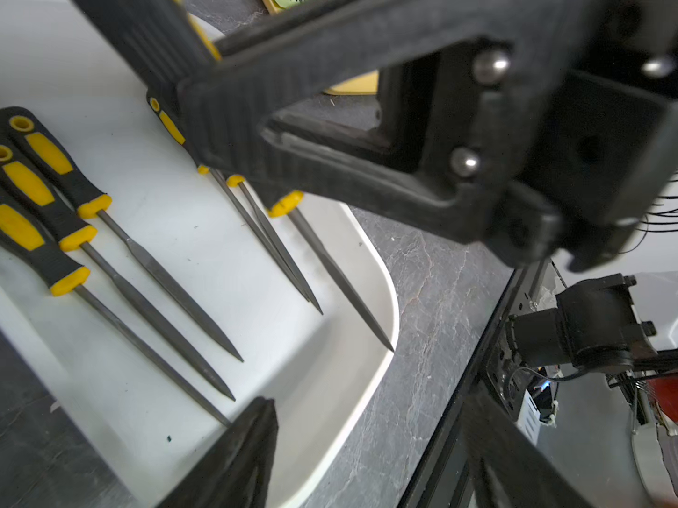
How big is the sideways gap from the hand to the white storage box at (x=380, y=286), and which way in centimeters? Number only. Count right as positive. 0.8
What forward advance puts the fingertips level with the white storage box at (x=380, y=286) in centimeters? Number only. 11.8
